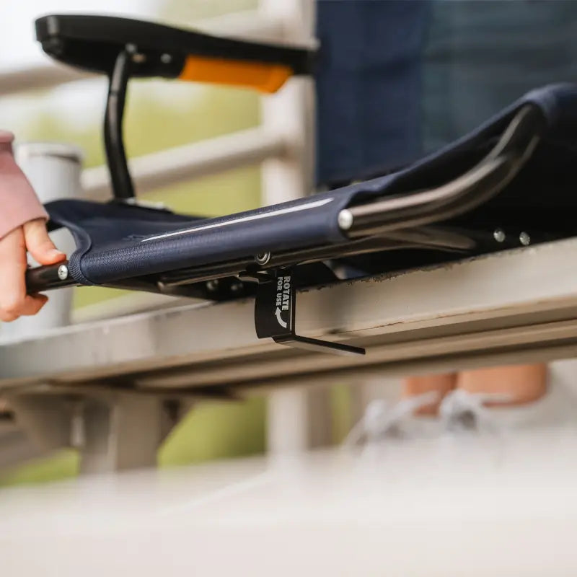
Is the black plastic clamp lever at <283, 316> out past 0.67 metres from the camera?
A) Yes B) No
A) Yes
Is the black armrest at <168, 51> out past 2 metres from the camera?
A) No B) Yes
A) No
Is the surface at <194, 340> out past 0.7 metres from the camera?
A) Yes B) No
A) Yes
